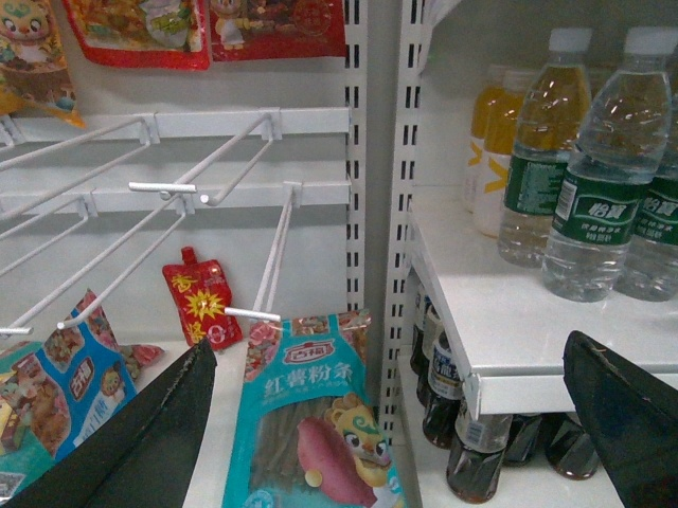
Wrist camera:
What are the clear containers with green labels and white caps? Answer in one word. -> Bottles
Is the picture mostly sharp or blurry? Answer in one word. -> Sharp
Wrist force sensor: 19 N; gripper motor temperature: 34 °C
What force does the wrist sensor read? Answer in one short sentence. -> The wrist force sensor reads 19 N.
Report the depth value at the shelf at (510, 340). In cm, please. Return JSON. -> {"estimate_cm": 35}
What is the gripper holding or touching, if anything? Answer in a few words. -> Nothing, it is empty
